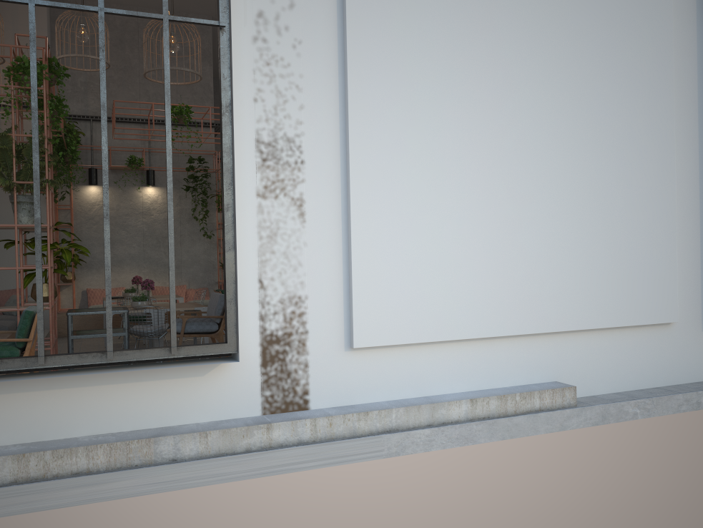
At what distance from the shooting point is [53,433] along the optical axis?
15.6 feet

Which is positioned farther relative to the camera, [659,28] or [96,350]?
[96,350]

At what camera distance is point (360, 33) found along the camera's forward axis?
5.62 m

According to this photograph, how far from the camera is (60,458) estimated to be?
178 inches

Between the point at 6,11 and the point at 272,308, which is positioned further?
the point at 6,11

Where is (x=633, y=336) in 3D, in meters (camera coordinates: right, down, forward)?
(3.07, 0.79, 6.91)

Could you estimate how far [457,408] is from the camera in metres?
5.75

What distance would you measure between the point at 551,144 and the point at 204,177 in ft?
31.8

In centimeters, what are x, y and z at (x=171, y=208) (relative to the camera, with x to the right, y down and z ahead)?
(-135, -42, 477)

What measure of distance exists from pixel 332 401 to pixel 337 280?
3.51 feet

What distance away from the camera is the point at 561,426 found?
6110 millimetres

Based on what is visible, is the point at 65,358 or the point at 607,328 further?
the point at 607,328

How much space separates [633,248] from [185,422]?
490 cm

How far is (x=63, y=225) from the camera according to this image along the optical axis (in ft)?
42.8

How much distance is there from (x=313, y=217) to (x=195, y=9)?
11.1m

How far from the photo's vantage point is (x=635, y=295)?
682 cm

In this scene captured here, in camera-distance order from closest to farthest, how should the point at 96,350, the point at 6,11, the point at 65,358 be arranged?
the point at 65,358 < the point at 96,350 < the point at 6,11

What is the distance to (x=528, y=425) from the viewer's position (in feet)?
19.6

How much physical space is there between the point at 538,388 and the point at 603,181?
7.52 feet

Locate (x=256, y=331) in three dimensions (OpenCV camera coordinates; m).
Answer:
(-0.80, 0.57, 5.35)

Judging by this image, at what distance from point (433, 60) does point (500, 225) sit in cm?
169

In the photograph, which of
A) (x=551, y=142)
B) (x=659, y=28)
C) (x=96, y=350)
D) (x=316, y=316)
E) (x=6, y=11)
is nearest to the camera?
(x=316, y=316)

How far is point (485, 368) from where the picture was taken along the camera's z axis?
620 cm
